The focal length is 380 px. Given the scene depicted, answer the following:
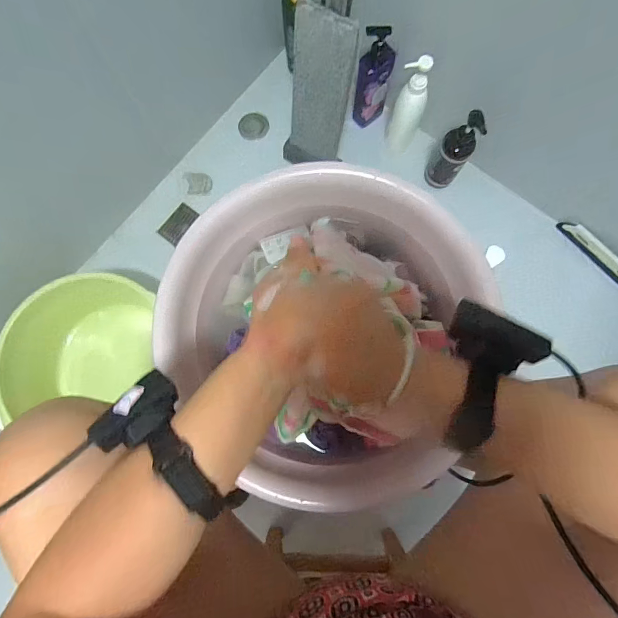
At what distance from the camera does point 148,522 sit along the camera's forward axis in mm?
260

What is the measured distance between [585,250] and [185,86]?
3.264 feet

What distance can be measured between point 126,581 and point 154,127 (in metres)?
0.853

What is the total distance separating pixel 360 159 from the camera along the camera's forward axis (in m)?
0.981

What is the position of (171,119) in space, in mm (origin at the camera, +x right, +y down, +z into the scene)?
(-312, -430, 853)

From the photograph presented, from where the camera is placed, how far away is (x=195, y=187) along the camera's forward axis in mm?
908

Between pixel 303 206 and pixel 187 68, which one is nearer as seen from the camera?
pixel 303 206

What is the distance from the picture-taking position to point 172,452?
27.5 centimetres

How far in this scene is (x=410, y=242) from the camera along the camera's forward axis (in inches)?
20.08

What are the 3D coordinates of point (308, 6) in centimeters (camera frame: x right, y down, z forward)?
(-0.1, -47.9, 59.6)

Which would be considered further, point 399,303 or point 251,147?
point 251,147

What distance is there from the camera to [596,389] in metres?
0.340

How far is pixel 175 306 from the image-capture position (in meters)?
0.458

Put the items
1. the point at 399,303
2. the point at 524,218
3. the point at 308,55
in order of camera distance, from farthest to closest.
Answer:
the point at 524,218
the point at 308,55
the point at 399,303

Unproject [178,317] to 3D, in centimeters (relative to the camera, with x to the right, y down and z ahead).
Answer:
(-16.0, 1.1, 46.1)

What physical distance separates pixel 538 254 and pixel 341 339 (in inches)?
33.81

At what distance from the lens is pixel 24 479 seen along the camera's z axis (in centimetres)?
29.2

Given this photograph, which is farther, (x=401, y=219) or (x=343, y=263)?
(x=401, y=219)

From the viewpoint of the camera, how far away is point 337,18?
58.9 centimetres

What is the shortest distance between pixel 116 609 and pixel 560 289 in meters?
1.042

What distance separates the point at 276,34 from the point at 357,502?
3.252 ft

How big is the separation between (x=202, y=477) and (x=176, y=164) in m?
0.828

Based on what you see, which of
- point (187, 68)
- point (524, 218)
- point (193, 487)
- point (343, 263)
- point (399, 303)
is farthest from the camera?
point (524, 218)
